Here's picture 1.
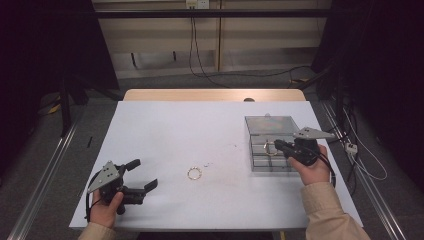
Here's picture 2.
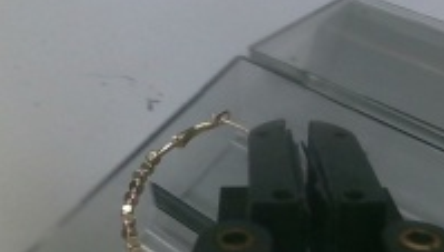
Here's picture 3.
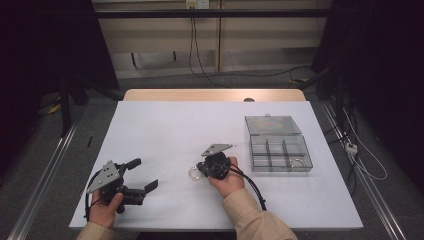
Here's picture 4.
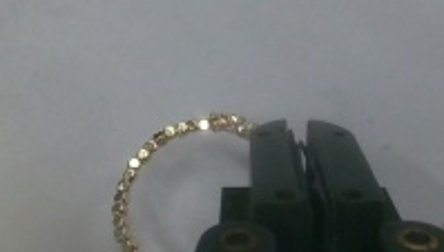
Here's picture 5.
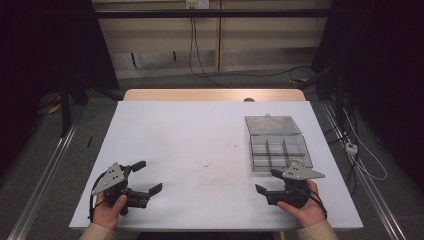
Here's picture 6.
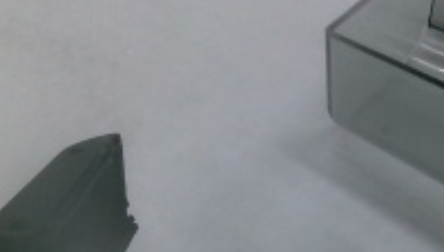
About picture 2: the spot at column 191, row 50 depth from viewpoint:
27.3 cm.
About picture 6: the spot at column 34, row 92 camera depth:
19.9 cm.
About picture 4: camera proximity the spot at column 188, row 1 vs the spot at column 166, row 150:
The spot at column 166, row 150.
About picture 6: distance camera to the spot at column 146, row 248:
14.4 cm.
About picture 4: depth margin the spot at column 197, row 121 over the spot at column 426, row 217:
2.3 cm.
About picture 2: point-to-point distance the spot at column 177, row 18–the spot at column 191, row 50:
3.1 cm.
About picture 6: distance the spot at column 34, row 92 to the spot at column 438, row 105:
15.3 cm.
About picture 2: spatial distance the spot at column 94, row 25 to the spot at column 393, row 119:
19.1 cm.
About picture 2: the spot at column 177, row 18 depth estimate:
29.3 cm.
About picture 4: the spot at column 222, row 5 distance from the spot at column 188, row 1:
1.1 cm.
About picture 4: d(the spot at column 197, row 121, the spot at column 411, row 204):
5.9 cm.
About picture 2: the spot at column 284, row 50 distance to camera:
26.7 cm.
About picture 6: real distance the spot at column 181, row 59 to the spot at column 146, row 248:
8.5 cm.
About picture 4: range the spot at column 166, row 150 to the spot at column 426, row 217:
6.7 cm.
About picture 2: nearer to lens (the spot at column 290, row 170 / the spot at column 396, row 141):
The spot at column 290, row 170.
